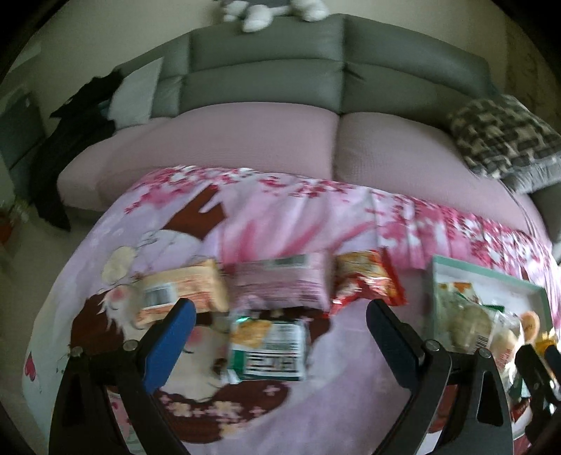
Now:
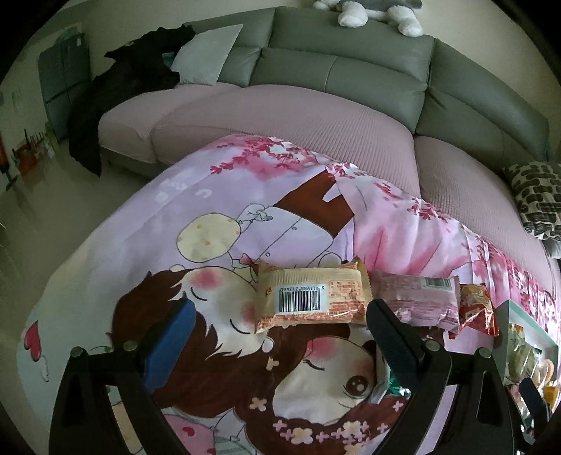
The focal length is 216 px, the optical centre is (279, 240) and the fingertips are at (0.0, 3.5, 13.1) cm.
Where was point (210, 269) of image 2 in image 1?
[119, 287]
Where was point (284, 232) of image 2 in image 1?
[164, 248]
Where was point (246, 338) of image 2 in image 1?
[140, 332]
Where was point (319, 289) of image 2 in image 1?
[168, 286]
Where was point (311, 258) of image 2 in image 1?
[182, 263]
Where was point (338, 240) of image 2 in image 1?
[207, 243]
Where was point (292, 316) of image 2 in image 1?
[153, 309]
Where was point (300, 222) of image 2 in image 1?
[177, 237]
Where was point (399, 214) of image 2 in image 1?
[277, 202]
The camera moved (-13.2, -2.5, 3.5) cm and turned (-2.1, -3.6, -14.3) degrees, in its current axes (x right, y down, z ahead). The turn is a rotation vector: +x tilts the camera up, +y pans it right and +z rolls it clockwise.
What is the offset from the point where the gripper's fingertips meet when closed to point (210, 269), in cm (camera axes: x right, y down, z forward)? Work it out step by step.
Match in image 1: (119, 287)
Lens distortion: too large to triangulate
Depth ≈ 19.1 cm
Right of the camera ≈ -6.4 cm
Down from the camera ≈ 2.7 cm
Offset = (right, down, depth) - fingertips = (-6.4, 2.7, 19.1) - (0.0, 3.5, 13.1) = (-6.4, -0.8, 6.0) cm
Between the fingers? no
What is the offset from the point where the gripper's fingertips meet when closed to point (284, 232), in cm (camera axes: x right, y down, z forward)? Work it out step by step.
Match in image 1: (164, 248)
Lens distortion: too large to triangulate
Depth ≈ 22.2 cm
Right of the camera = (x - centre x) × depth / focal length = (284 - 279) × 22.2 / 216 = 0.5 cm
Down from the camera = (y - centre y) × depth / focal length = (232 - 240) × 22.2 / 216 = -0.8 cm
Offset = (right, down, depth) - fingertips = (0.5, -0.8, 22.2) - (0.0, 3.5, 13.1) = (0.5, -4.3, 9.1) cm
Between the fingers? no
